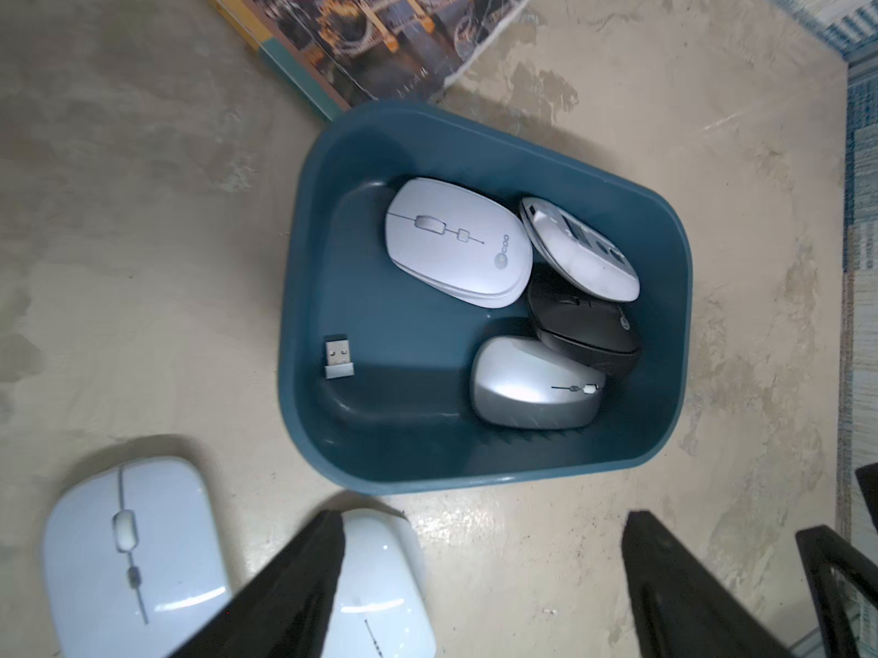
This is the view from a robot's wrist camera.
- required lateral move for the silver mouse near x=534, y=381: Right
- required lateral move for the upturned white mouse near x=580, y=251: Right
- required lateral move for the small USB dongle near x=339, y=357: Left
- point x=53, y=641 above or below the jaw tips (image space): Below
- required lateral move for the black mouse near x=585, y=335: Right
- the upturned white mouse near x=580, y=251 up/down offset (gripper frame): Up: 0.021 metres
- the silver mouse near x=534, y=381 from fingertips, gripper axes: Right: 0.030 metres, down: 0.053 metres, forward: 0.132 metres
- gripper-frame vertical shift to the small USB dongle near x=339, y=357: Down: 0.023 metres
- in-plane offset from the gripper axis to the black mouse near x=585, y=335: Right: 0.062 metres, down: 0.027 metres
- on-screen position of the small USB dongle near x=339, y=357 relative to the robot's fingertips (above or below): Above
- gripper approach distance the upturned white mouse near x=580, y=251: 0.156 metres
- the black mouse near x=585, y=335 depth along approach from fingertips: 0.143 metres
